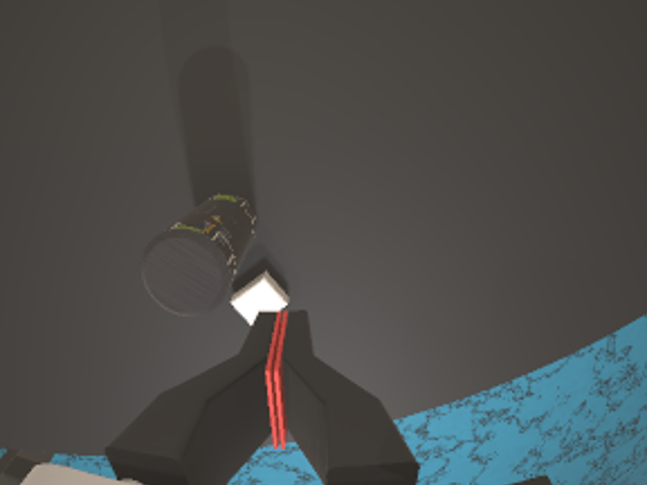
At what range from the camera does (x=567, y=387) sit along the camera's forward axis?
1.289 m

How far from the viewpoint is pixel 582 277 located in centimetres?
36.8

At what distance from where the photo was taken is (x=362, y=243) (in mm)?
342

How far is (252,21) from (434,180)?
0.691ft

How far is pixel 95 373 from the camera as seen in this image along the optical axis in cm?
37.1

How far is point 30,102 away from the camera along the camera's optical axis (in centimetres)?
28.7

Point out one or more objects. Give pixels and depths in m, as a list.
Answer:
- block (259,297): 0.331 m

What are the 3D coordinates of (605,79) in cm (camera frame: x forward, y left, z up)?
(30.9, -30.3, 16.4)

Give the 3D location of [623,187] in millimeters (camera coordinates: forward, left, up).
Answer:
(342, -338, 53)

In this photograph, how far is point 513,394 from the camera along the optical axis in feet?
4.158

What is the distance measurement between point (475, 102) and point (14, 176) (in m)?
0.460

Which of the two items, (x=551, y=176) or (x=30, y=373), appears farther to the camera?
(x=30, y=373)

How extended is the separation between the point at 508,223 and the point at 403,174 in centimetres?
11.9

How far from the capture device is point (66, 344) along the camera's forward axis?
360mm

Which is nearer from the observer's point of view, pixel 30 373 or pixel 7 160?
pixel 7 160

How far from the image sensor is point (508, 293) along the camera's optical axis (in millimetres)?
365

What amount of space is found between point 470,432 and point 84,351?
4.579 feet
